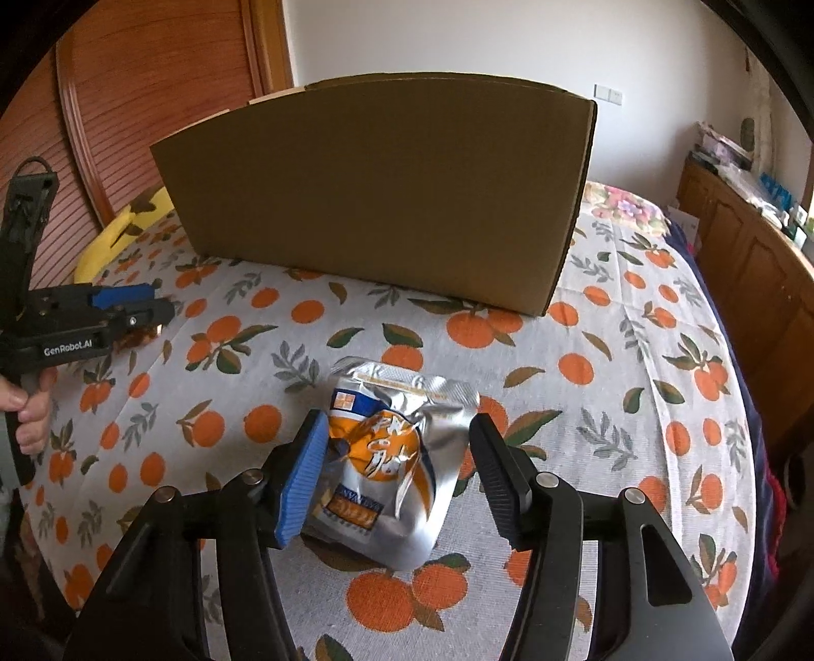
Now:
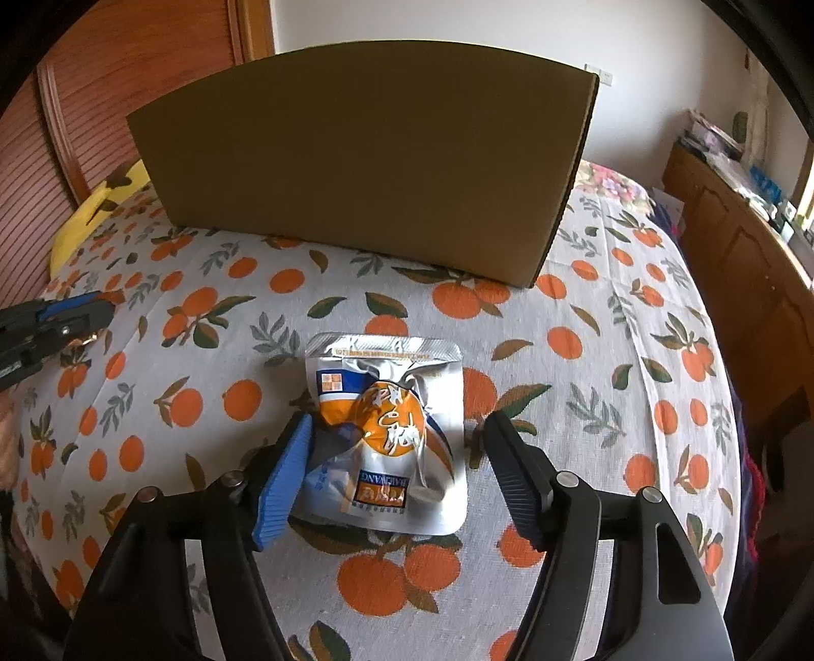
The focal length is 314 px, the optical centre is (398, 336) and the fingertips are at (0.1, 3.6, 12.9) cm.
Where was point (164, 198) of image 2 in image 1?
[187, 227]
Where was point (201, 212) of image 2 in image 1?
[225, 242]
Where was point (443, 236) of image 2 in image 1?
[456, 269]
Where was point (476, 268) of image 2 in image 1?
[490, 298]
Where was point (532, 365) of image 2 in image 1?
[544, 391]
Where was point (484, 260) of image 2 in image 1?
[497, 289]
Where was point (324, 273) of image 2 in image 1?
[343, 305]
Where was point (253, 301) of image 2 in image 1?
[275, 330]
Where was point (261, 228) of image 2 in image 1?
[282, 259]
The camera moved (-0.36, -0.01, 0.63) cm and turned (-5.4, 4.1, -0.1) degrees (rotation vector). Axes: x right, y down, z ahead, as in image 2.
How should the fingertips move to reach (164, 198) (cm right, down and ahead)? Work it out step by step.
In image 1: (187, 227)
Lens distortion: too large to triangulate
Estimated depth ≈ 19.3 cm
Right of the camera ≈ -20.2 cm
Down from the camera ≈ -11.9 cm
From the fingertips = (right, down, depth) - fingertips = (-20.2, -11.9, 19.3) - (0.1, 3.6, 12.9) = (-20.3, -15.5, 6.4) cm
Is that point where the fingertips would close? no
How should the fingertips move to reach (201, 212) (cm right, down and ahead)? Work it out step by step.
In image 1: (225, 242)
Lens distortion: too large to triangulate
Estimated depth ≈ 19.8 cm
Right of the camera ≈ -15.6 cm
Down from the camera ≈ -9.9 cm
From the fingertips = (right, down, depth) - fingertips = (-15.6, -9.9, 19.8) - (0.1, 3.6, 12.9) = (-15.7, -13.5, 6.9) cm
Is that point where the fingertips would close? no
